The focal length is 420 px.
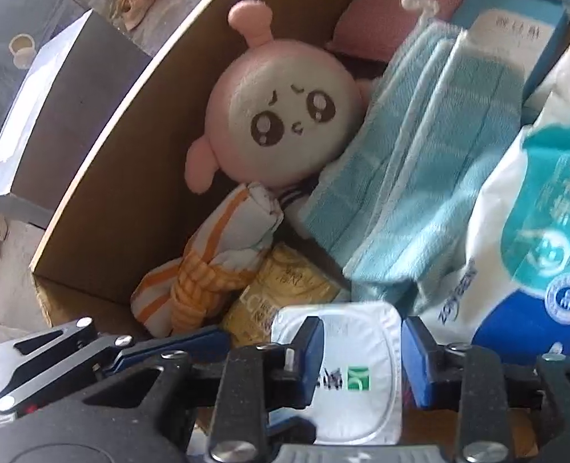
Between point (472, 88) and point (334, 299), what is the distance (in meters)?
0.133

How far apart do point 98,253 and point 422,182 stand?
0.207 m

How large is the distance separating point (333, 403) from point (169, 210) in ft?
0.614

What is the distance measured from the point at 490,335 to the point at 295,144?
0.145 meters

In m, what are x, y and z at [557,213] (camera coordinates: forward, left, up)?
(0.162, -0.119, 0.008)

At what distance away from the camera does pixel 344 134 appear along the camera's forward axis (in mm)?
246

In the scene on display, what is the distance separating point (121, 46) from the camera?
110.6 centimetres

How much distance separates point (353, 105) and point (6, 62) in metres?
2.165

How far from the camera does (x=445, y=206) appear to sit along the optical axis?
189 millimetres

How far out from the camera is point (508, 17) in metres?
0.229

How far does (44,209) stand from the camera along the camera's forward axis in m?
0.975

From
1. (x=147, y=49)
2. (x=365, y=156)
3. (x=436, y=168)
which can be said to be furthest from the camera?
(x=147, y=49)

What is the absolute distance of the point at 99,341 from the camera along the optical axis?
0.569 ft

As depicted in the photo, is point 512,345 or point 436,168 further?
point 436,168

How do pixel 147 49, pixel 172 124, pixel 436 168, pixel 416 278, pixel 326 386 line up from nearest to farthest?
pixel 326 386
pixel 416 278
pixel 436 168
pixel 172 124
pixel 147 49

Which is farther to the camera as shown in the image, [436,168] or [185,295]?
[185,295]

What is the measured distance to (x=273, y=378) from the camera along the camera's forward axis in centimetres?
9.5

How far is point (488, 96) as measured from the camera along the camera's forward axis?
7.59 inches

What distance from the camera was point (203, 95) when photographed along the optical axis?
26.5 centimetres

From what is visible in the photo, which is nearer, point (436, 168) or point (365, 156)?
point (436, 168)

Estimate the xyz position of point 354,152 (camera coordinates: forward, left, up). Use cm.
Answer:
(24.1, -3.9, 4.6)

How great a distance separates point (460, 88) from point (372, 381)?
0.487 ft

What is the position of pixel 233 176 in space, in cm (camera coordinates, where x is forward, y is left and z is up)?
(25.8, 3.2, 3.3)
